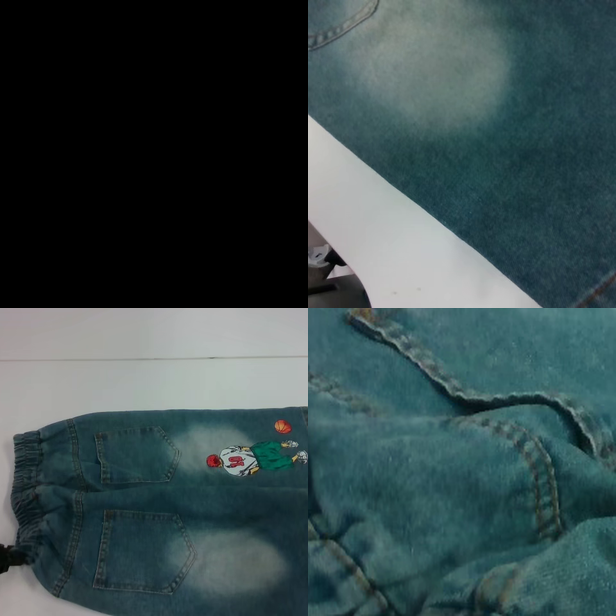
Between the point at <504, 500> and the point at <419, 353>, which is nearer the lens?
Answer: Of the point at <504, 500> and the point at <419, 353>, the one nearer the lens is the point at <504, 500>.
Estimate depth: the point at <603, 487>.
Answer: From where the picture was taken, the point at <603, 487> is about 285 mm away.
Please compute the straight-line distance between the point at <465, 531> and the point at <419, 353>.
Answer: In the real scene, the point at <465, 531> and the point at <419, 353> are separated by 89 mm, point to point.
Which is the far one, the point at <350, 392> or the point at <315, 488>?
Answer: Depth comparison of the point at <350, 392> and the point at <315, 488>: the farther is the point at <350, 392>.
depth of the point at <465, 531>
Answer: The depth of the point at <465, 531> is 254 mm.
